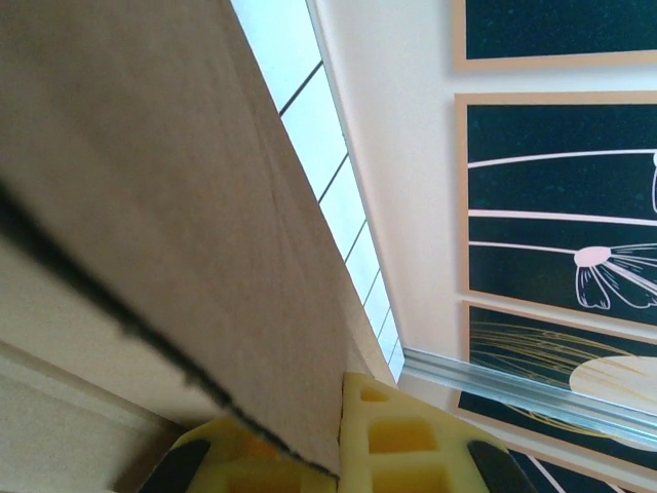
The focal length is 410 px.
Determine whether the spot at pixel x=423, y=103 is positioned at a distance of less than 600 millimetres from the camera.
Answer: Yes.
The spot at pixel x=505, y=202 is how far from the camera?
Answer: 44.5 centimetres.
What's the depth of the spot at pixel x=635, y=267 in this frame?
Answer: 43.9 centimetres.
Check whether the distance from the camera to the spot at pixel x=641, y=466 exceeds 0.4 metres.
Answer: Yes.
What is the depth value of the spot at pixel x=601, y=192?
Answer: 38.7 centimetres.
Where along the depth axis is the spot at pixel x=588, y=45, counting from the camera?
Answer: 29.8 centimetres.
